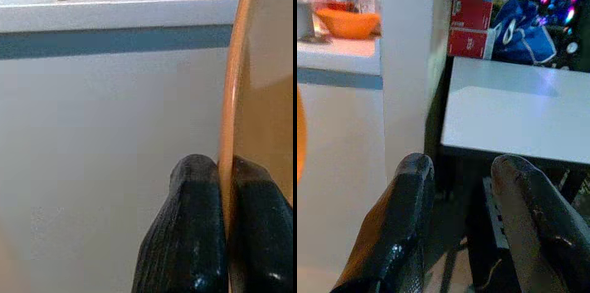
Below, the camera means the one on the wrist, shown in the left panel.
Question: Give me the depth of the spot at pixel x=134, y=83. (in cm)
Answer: 51.1

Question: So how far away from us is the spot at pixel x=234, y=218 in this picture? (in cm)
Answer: 7.2

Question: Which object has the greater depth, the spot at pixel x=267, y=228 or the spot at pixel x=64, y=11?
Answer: spot at pixel x=64, y=11

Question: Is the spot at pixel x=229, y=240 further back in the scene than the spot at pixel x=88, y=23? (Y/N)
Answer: N

